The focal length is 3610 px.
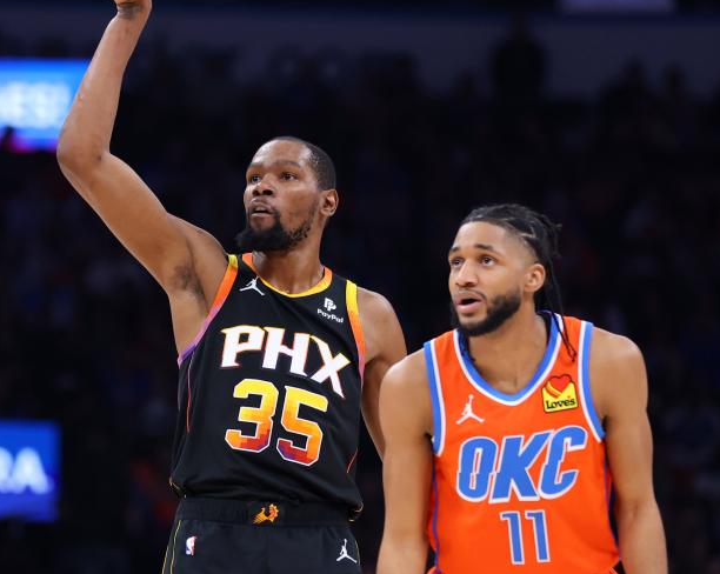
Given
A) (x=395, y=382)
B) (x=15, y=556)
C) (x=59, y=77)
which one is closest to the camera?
(x=395, y=382)

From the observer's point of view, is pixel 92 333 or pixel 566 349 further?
pixel 92 333

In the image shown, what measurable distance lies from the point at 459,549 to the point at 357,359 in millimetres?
728

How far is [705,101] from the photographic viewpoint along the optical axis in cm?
3605

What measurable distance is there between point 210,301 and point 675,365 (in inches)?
804

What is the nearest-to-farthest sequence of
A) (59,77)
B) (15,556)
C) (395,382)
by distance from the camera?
(395,382)
(15,556)
(59,77)

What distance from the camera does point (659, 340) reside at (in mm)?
31330

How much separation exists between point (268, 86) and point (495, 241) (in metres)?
25.3

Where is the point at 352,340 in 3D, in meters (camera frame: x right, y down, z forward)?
(-0.02, 0.16, 10.66)

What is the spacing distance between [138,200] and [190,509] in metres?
0.89

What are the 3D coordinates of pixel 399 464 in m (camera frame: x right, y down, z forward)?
(0.11, 0.50, 10.25)

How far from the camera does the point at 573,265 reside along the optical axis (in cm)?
3244

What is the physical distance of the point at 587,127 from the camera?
3571cm

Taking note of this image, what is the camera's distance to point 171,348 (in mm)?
30768

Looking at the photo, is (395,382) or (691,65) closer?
(395,382)

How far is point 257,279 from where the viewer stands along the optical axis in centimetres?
1068

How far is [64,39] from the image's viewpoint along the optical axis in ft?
116

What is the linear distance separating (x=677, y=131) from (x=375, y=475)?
7060 millimetres

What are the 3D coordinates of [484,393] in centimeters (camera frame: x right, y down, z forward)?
(35, 30, 1026)

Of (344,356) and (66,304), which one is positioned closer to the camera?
(344,356)

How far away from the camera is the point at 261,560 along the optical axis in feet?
32.7

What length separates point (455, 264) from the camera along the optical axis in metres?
10.4

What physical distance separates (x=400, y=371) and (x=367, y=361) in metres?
0.55
